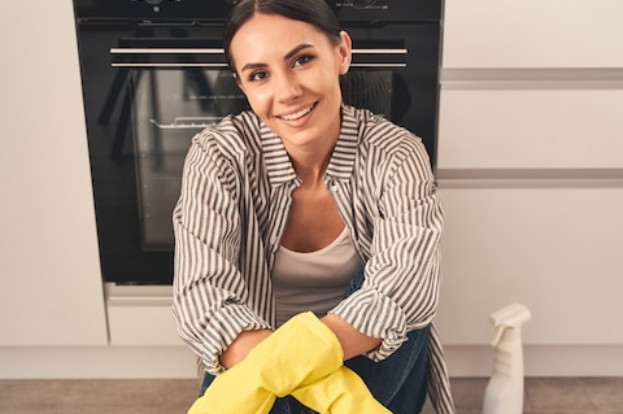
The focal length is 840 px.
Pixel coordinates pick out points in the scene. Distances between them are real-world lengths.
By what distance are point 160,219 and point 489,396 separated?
0.75m

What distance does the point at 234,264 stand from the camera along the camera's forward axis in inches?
53.7

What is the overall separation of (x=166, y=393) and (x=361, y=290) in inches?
30.4

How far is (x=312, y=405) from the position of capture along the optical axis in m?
1.20

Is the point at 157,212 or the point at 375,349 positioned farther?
the point at 157,212

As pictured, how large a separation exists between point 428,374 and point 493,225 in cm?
35

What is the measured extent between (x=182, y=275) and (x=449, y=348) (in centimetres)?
81

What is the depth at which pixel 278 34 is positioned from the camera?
1276mm

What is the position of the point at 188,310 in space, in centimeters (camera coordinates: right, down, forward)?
(-18, 15, 125)

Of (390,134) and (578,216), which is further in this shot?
(578,216)

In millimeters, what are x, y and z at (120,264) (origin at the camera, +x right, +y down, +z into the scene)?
(-398, 119, 1761)

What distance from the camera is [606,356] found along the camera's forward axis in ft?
6.23

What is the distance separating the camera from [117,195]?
5.60 ft

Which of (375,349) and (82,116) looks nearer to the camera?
(375,349)

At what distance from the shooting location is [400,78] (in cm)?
162

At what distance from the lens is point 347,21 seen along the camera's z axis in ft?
5.17

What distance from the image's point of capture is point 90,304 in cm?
180

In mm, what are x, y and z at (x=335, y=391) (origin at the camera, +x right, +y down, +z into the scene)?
(33, 257, 1169)

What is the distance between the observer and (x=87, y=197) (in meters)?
1.71

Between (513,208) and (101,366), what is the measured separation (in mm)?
982

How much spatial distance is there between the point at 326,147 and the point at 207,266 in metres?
0.31
